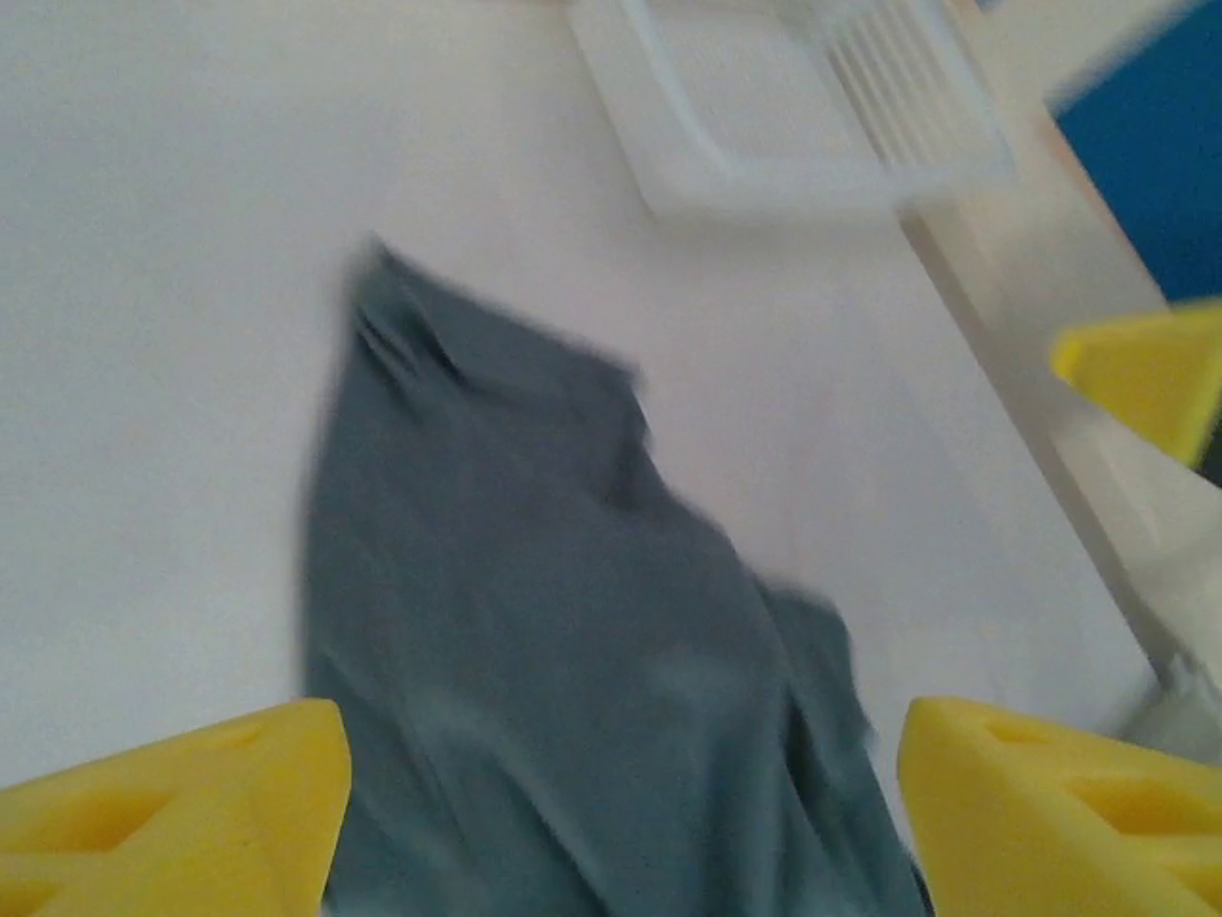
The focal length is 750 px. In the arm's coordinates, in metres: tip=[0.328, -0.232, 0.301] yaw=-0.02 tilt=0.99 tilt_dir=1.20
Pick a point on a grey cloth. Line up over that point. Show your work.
Grey cloth: at (600, 725)
Spot straight below the gripper: (320, 797)
Offset right in the picture ≈ 0.115 m
Offset up in the picture ≈ 0.032 m
Picture right, in the arm's axes = (cos(yaw), sin(yaw)) = (cos(-0.02), sin(-0.02)) = (1.000, -0.020)
Picture up, in the arm's axes = (-sin(yaw), cos(yaw)) = (0.020, 1.000)
Move = offset right × picture right + offset up × picture up = 0.115 × (1.000, -0.020) + 0.032 × (0.020, 1.000) = (0.116, 0.030) m
New position = tip + move = (0.328, -0.232) + (0.116, 0.030) = (0.444, -0.202) m
Distance to move = √(0.116² + 0.030²) = 0.120 m
Lined up before moving (within 0.02 m)? 0.120 ≥ 0.02, so no
